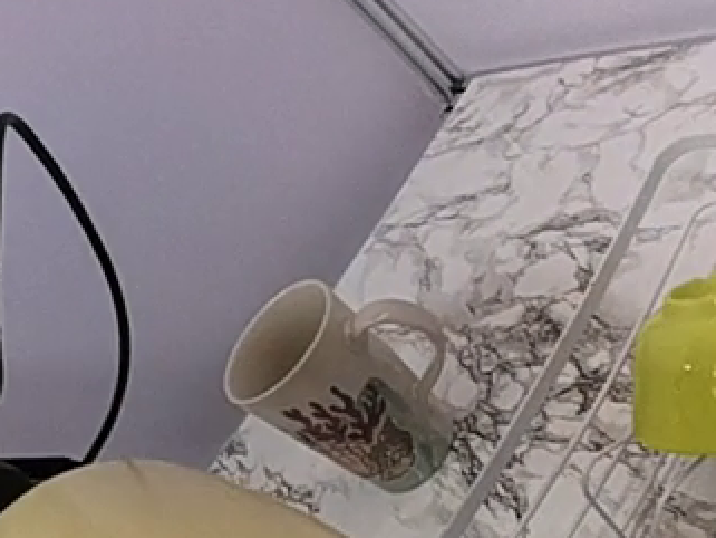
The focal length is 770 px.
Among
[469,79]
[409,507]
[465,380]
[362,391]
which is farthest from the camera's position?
[469,79]

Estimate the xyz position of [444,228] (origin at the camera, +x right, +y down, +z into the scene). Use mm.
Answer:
(78, -36, 689)

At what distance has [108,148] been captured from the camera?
2.359ft

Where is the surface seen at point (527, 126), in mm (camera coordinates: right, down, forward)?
(159, -132, 699)

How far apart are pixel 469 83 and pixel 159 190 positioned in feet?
1.178

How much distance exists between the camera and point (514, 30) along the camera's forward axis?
0.771m

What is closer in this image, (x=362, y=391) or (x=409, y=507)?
(x=362, y=391)

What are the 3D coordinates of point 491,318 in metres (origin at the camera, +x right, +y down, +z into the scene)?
(0.100, 0.035, 0.566)

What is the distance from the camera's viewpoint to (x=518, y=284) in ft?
1.872

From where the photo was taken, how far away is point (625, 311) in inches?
18.74

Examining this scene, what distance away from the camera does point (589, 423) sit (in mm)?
440

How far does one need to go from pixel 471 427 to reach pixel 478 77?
45.5 cm

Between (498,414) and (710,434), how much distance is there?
237 mm

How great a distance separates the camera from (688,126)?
1.762ft

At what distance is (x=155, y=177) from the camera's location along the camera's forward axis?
74.6 cm

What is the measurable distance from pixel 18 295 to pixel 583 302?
50.0 cm

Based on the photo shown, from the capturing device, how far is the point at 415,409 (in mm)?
486

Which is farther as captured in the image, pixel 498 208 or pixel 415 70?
pixel 415 70

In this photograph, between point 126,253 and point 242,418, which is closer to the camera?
point 126,253

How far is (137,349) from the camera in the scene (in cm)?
74.2

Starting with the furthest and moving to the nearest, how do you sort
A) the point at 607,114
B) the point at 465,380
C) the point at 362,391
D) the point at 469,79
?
the point at 469,79
the point at 607,114
the point at 465,380
the point at 362,391

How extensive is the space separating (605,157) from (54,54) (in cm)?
50.8

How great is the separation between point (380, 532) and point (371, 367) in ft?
0.404
